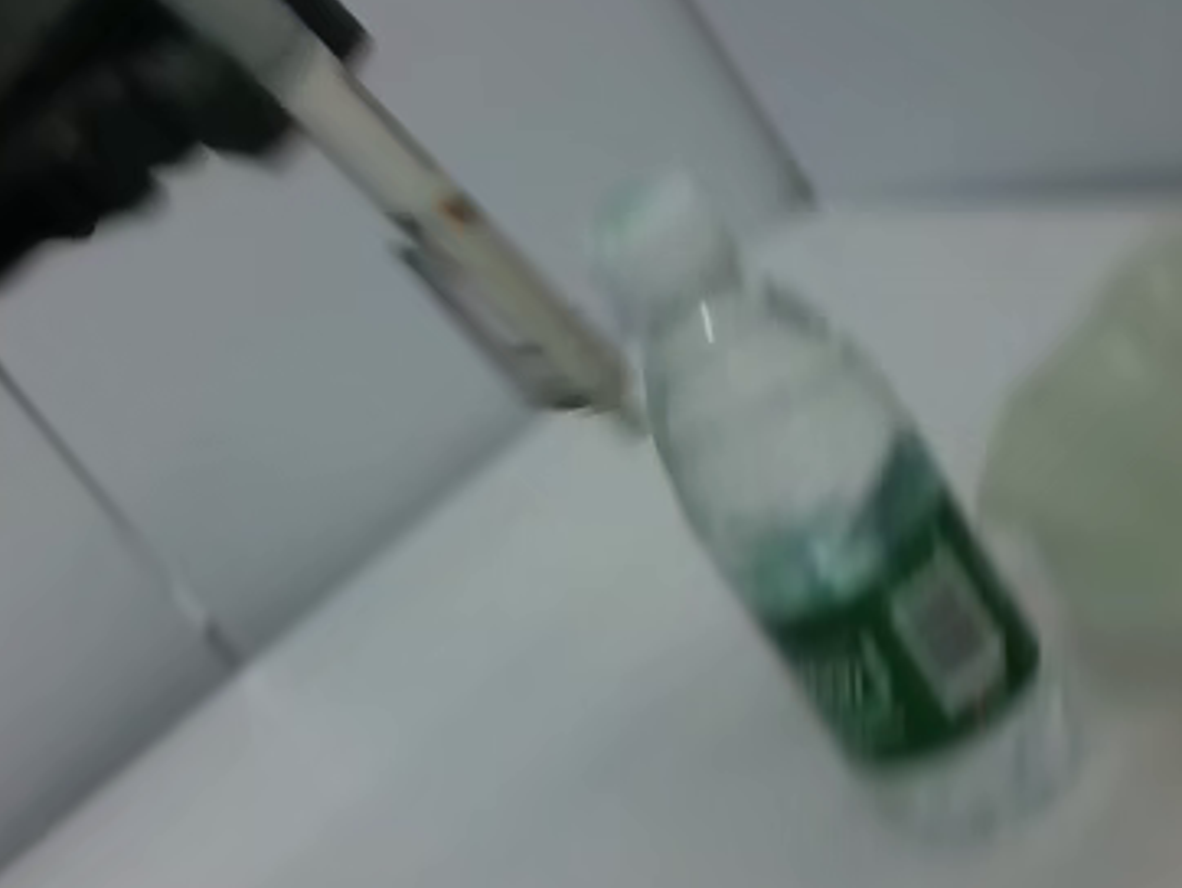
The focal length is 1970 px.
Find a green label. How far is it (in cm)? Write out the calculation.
Position in the image: (912, 661)
Edges: (818, 710), (1005, 585)
Apparent span = √((1005 - 818)² + (710 - 585)²) = 225 px
Physical span ≈ 5.5 cm
Distance from the camera = focal length × physical span / apparent span = 1970 × 5.5 / 225 = 48.2 cm
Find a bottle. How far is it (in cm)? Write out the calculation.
Position in the image: (817, 504)
Edges: (631, 200), (1015, 815)
Apparent span = √((1015 - 631)² + (815 - 200)²) = 725 px
Physical span ≈ 18.1 cm
Distance from the camera = focal length × physical span / apparent span = 1970 × 18.1 / 725 = 49.2 cm
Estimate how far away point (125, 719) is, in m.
0.90
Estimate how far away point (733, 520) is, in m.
0.47
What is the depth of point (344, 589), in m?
0.91
